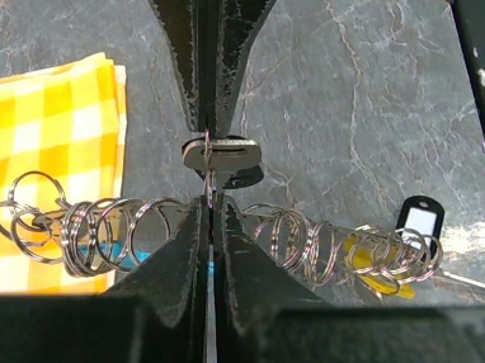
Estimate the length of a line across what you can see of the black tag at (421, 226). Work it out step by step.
True size ≈ 2.2 cm
Endpoints: (398, 221), (440, 230)
Size in the image = √((440 - 398)² + (230 - 221)²) = 43 px
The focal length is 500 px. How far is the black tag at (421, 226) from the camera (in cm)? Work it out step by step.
Distance = focal length × true size / size in the image = 500 × 2.2 / 43 = 25.6 cm
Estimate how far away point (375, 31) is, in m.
0.33
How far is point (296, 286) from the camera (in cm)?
8.5
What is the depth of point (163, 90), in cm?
36.0
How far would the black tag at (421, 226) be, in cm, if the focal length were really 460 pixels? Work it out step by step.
Distance = focal length × true size / size in the image = 460 × 2.2 / 43 = 23.5 cm
